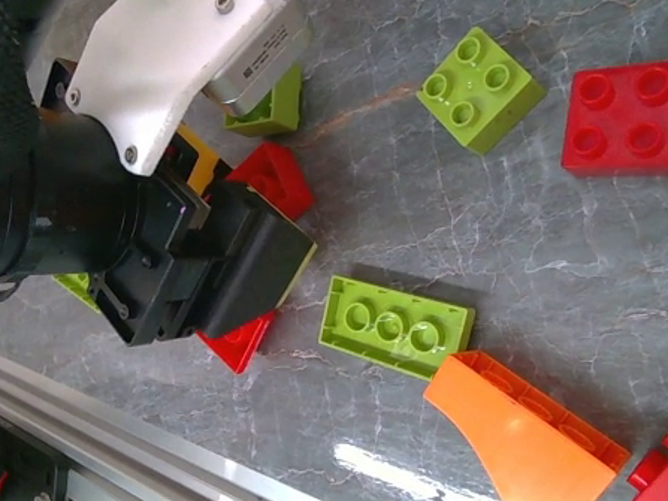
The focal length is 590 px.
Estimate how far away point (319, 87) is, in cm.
27.9
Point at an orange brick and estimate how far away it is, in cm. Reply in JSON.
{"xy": [522, 438], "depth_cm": 19.1}
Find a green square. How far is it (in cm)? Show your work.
Position in the image: (481, 85)
Edges: (444, 58), (511, 126)
Span in the image = sqrt((511 - 444)^2 + (126 - 58)^2) = 95 px
Physical span ≈ 3.6 cm
Distance from the camera = focal length * physical span / span in the image = 590 * 3.6 / 95 = 22.4 cm
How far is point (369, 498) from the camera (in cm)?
26.4
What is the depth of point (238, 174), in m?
0.28
